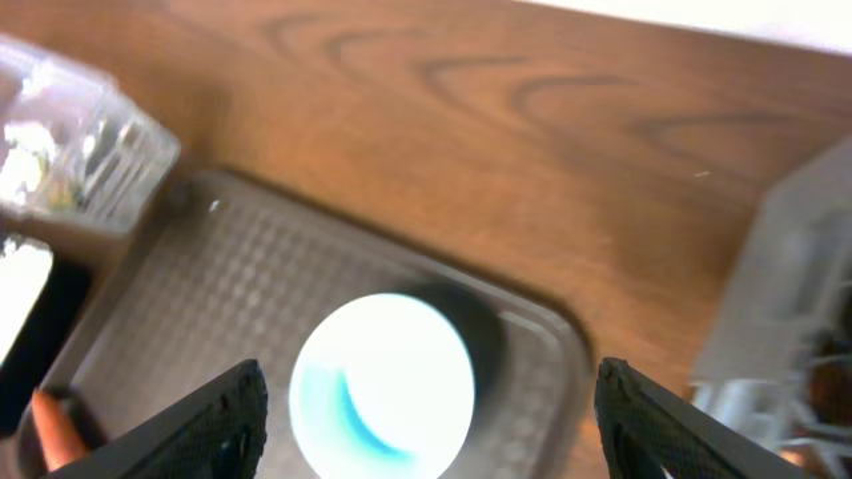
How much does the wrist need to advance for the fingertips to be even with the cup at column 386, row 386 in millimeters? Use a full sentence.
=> The forward distance from the fingertips along the gripper's pointing direction to the cup at column 386, row 386 is 172 millimeters.
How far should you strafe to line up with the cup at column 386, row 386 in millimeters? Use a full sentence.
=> The lateral move that lines the hand up with the cup at column 386, row 386 is 27 millimeters to the left.
